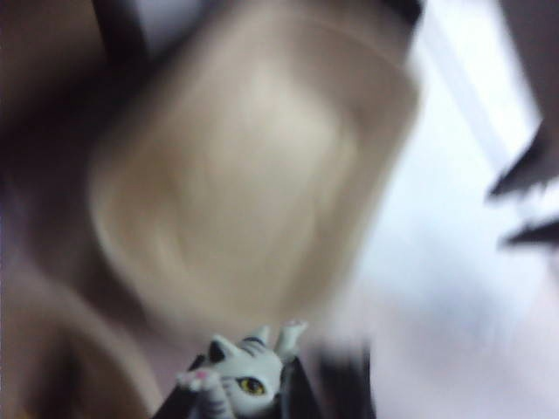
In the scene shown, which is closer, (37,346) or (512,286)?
(37,346)

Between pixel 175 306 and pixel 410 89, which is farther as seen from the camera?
pixel 410 89

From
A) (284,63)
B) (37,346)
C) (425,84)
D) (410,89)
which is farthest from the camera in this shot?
(425,84)

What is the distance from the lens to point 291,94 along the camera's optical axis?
255 millimetres

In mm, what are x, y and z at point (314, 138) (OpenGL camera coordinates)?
(18, 46, -249)

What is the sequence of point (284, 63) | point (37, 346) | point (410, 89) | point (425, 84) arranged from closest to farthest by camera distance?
point (37, 346)
point (410, 89)
point (284, 63)
point (425, 84)

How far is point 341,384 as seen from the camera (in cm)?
19.8

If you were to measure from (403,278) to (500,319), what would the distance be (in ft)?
0.197

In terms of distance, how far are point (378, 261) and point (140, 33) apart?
0.174m

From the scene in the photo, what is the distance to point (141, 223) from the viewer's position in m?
0.188

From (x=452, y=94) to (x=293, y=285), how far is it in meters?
0.189

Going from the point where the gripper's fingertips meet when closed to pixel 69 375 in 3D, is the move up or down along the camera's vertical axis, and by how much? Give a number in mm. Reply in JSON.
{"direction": "down", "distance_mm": 35}

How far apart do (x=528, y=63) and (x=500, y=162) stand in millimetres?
219

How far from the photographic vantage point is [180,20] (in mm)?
205

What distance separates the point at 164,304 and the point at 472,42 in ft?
0.989

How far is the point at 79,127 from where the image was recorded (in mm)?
193

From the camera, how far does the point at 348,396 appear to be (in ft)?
0.644

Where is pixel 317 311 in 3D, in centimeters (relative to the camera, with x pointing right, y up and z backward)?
(1.6, -5.3, -21.0)

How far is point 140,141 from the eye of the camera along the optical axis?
0.577ft

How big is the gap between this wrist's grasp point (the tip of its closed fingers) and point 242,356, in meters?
0.004

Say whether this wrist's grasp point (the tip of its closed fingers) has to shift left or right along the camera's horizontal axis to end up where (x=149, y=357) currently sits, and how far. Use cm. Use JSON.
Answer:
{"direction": "left", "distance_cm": 5.5}

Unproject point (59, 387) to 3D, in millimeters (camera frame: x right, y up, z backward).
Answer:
(-99, -77, -173)

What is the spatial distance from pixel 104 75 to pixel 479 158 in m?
0.236

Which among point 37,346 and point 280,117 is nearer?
point 37,346

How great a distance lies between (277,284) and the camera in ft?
0.683

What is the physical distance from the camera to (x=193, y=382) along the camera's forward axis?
0.275 ft

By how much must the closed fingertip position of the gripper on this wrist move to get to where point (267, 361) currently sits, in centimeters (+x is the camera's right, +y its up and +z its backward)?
(0.4, 0.0, -0.5)
